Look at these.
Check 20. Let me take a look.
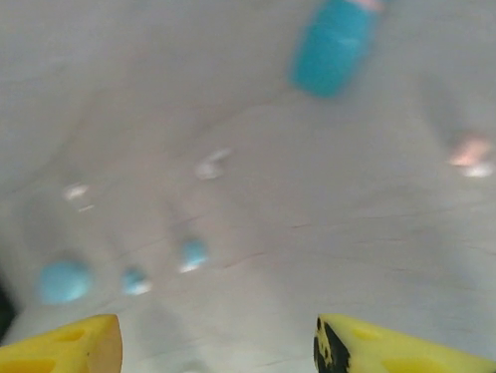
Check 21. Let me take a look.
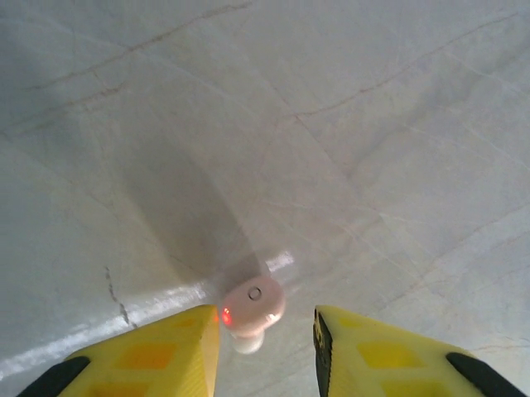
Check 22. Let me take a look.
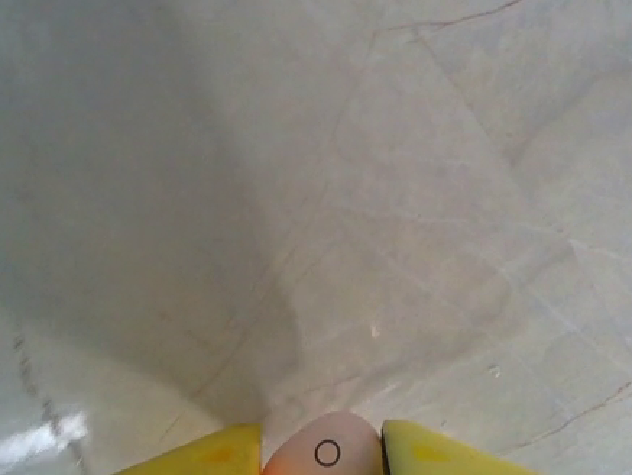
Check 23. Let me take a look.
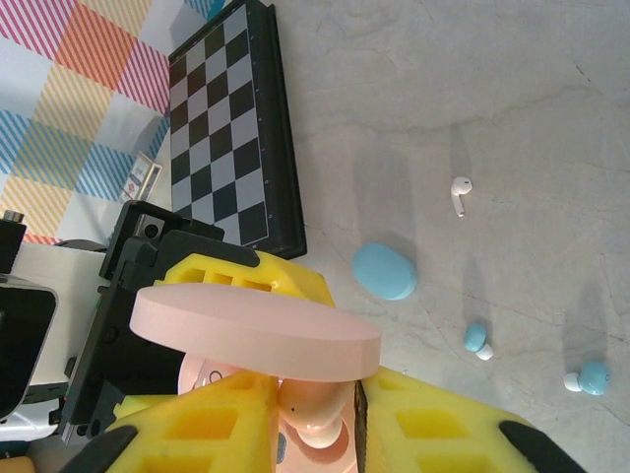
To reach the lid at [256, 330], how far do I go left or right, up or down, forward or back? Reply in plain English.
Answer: You'd move 1.1 cm left, 2.5 cm up and 1.1 cm back.
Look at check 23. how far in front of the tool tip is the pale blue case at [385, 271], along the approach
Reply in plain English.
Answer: That'd be 21.9 cm.
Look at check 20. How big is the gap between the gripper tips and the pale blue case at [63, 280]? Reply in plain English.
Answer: 34.6 cm.
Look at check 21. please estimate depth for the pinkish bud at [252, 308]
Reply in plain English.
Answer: The depth is 10.7 cm.
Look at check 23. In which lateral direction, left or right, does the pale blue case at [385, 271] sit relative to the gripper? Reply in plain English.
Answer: That's right.
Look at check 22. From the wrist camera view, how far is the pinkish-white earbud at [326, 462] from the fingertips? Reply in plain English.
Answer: Something like 0.7 cm.
